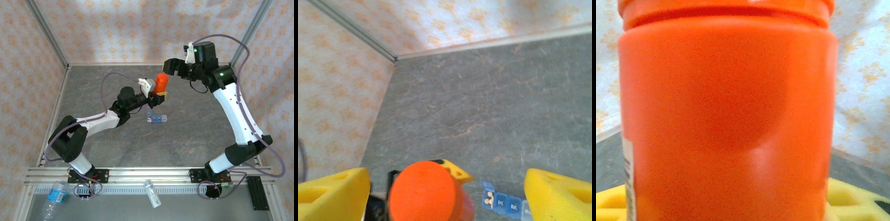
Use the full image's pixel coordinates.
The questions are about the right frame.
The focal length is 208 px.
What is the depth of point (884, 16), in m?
0.465
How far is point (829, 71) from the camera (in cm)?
5.2
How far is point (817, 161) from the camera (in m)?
0.053
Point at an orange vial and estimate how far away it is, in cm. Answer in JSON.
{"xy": [727, 122], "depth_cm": 4.5}
